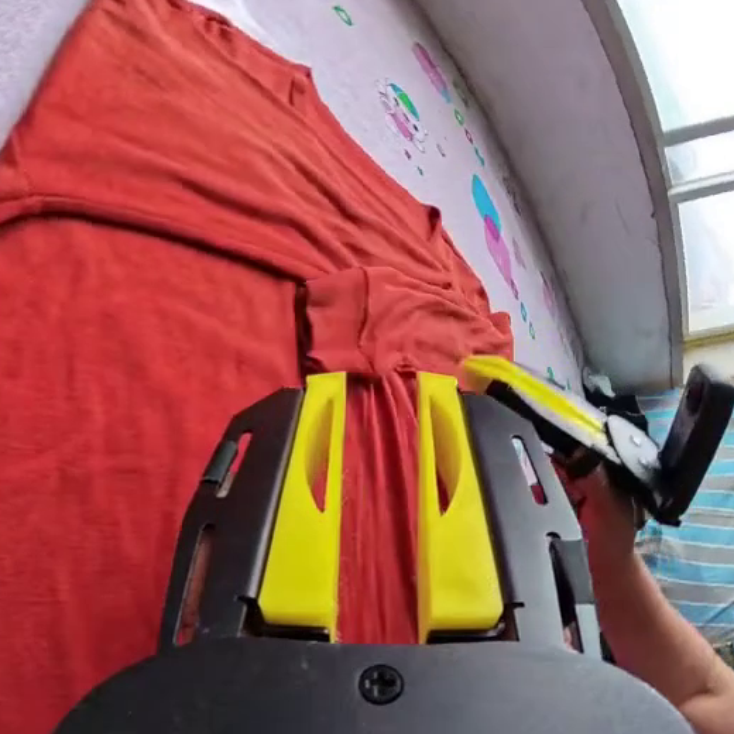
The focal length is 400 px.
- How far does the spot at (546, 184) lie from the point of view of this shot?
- ~43.3 inches
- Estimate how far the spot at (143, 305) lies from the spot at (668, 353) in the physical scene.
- ~73.8 inches
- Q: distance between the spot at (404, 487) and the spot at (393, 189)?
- ~12.0 inches
